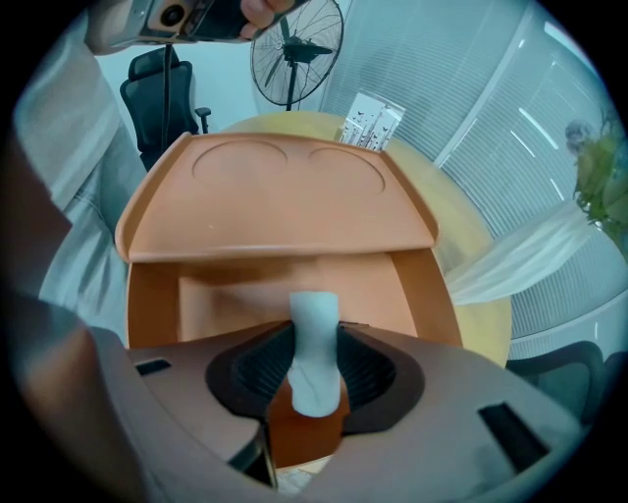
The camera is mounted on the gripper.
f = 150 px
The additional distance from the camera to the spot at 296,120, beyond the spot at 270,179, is 26.5 centimeters.
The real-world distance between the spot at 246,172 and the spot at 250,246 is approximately 6.8 centimeters.
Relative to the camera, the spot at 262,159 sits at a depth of 11.5 centimeters.
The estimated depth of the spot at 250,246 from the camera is 7.7 centimeters.
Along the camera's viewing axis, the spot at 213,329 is 9.7 centimeters out.
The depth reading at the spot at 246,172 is 10.4 centimeters.
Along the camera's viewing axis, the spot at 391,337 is 6.7 centimeters out.
